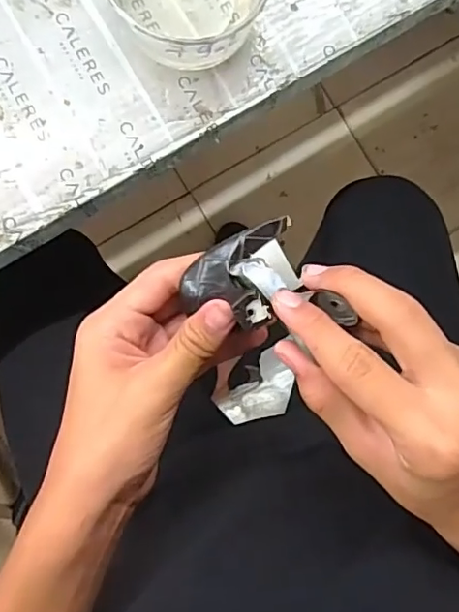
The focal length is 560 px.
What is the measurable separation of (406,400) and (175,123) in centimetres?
28.8

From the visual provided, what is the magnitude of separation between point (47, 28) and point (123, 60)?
0.062 meters

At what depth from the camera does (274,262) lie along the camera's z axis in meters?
0.286

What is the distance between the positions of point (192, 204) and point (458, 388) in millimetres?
1110

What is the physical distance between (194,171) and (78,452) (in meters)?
1.070

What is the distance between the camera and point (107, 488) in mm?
270

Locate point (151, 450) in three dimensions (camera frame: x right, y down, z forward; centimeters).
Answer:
(-3.7, 6.9, 27.8)

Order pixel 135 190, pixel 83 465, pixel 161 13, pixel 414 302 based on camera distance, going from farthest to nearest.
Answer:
pixel 135 190
pixel 161 13
pixel 83 465
pixel 414 302

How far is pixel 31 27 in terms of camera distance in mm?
413

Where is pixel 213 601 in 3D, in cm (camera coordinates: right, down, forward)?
(-0.7, 13.1, 25.8)

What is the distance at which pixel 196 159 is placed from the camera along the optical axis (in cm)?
127.2

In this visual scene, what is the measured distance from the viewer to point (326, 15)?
1.395 ft

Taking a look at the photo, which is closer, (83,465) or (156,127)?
(83,465)

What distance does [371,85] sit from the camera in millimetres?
1317

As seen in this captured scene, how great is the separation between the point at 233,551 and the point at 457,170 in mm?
1288

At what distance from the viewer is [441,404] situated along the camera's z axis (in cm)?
22.1

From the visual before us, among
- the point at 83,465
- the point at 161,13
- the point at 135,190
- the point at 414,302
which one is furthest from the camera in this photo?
the point at 135,190

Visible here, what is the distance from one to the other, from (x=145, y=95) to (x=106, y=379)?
0.239 m

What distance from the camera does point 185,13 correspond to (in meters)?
0.411

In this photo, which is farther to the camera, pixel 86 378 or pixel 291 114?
pixel 291 114

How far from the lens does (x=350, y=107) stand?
1.306 meters

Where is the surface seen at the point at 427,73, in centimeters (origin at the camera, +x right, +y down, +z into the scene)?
(50.0, -58.7, 133.8)

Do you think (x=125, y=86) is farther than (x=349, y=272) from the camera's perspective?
Yes
